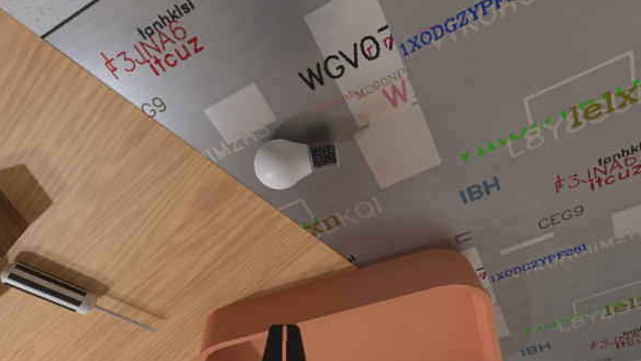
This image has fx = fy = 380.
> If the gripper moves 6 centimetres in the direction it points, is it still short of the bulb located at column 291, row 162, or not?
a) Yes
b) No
a)
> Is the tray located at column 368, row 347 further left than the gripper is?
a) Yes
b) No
b)
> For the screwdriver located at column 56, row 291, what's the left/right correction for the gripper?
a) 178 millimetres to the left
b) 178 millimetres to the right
a)
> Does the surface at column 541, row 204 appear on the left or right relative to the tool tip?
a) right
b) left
a)
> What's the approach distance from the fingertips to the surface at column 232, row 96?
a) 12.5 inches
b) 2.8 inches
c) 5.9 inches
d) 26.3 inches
c)
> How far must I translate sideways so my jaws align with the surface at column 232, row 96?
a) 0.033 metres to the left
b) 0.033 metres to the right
a)
